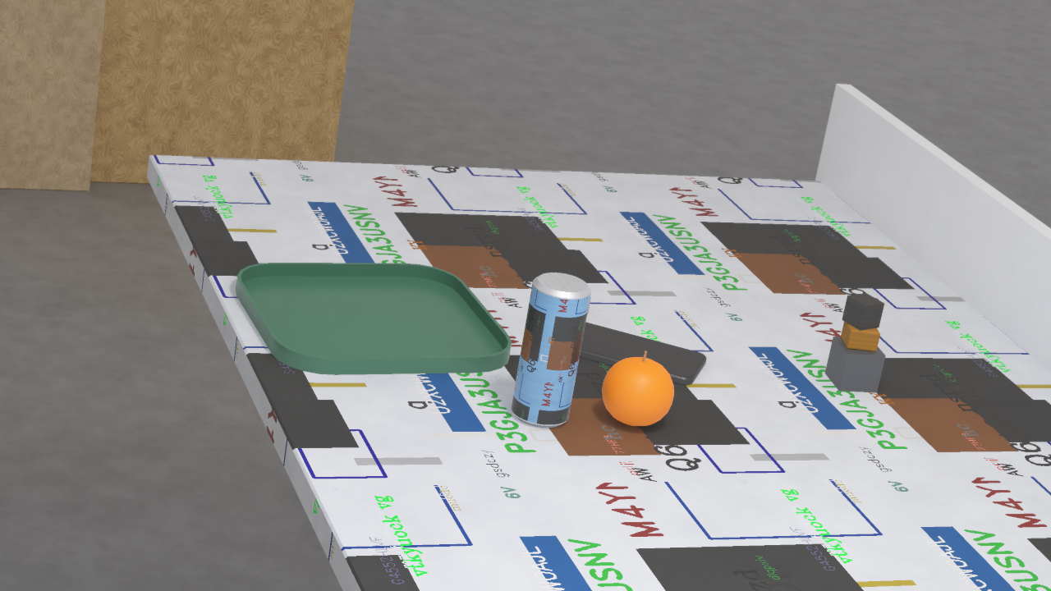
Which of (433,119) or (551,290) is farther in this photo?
(433,119)

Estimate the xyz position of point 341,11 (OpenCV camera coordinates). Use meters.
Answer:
(-0.370, -0.574, 4.439)

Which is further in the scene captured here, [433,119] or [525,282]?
[433,119]

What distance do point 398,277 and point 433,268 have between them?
0.121 feet

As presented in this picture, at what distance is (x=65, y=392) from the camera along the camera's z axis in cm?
352.9

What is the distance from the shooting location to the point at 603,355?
7.059 feet

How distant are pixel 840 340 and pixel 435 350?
0.410 metres

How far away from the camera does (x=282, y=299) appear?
2168 millimetres

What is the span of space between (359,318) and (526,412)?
0.811 feet

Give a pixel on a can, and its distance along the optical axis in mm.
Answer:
(550, 350), 1962 mm

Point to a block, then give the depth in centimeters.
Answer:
(854, 368), 217.5 centimeters

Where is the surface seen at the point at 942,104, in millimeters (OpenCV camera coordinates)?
(1132, -518, 5981)

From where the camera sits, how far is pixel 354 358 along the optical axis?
2032 mm

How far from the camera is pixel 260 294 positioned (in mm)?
2171

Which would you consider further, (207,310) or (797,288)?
(207,310)

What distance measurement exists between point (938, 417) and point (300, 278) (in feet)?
2.133

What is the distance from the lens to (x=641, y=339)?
220.3cm

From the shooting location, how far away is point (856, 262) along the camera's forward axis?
8.336ft

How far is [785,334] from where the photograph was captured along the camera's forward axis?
90.50 inches
